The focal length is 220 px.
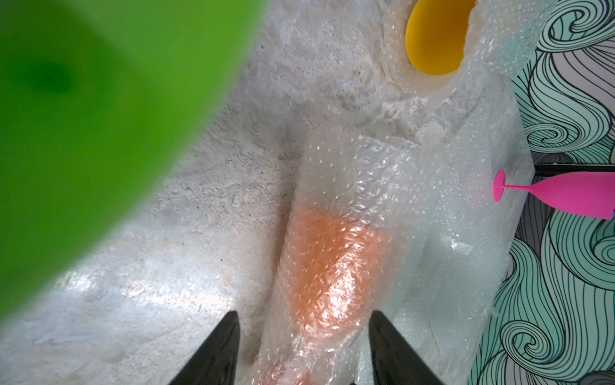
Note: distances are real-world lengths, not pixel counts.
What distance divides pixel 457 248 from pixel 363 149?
0.396 m

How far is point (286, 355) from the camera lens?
0.165 metres

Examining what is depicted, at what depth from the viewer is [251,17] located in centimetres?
16.6

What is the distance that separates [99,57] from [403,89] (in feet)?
0.945

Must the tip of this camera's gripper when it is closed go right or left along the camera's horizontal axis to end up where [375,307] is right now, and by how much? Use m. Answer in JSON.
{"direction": "right", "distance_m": 0.058}

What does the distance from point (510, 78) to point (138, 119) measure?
65.7 cm

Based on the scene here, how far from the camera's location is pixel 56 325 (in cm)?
13.2

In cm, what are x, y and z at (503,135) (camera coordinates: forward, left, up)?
(47.6, -44.2, 12.5)

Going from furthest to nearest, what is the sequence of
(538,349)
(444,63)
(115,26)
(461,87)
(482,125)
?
(538,349) → (482,125) → (461,87) → (444,63) → (115,26)

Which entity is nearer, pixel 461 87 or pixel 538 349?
pixel 461 87

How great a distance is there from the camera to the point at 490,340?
2.141ft

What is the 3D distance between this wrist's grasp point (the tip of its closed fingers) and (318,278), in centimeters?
6.6

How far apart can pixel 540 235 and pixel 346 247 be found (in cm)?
86.0

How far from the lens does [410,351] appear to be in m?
0.071

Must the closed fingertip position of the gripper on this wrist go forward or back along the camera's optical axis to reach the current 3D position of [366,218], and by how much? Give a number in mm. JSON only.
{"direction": "forward", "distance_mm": 62}

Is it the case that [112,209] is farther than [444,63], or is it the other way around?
[444,63]

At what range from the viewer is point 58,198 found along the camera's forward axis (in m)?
0.124

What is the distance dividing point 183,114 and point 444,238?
1.417 ft

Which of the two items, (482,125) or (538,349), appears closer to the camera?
(482,125)

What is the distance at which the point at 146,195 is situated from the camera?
5.78 inches

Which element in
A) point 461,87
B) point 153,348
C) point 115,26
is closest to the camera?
point 115,26

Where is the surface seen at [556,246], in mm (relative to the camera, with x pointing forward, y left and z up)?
(629, -743, -139)

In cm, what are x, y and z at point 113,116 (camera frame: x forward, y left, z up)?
(13.2, 11.7, 4.6)

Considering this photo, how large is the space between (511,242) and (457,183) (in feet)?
1.744

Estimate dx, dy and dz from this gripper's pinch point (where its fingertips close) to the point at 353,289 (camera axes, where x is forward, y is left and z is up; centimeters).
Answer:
(6.7, -3.8, -1.5)

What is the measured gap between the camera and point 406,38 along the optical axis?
10.05 inches

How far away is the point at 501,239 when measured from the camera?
1.884 ft
